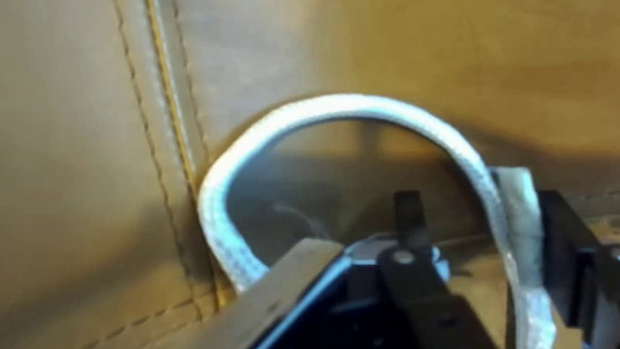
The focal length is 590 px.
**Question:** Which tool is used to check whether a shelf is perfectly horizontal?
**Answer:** A spirit level

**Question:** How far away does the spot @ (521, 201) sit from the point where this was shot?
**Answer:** about 15 centimetres

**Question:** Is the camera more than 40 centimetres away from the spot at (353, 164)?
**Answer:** no

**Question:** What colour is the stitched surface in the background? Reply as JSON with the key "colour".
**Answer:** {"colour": "brown"}

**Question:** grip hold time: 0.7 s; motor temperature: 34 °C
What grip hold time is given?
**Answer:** 0.7 s

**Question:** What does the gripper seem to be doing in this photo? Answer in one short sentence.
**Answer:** It seems to be handling a pale, cord-like loop over a stitched surface.

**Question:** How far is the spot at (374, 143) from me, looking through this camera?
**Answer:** about 17 centimetres

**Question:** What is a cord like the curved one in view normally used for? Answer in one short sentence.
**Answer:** A cord is normally used for tying, fastening or carrying things.

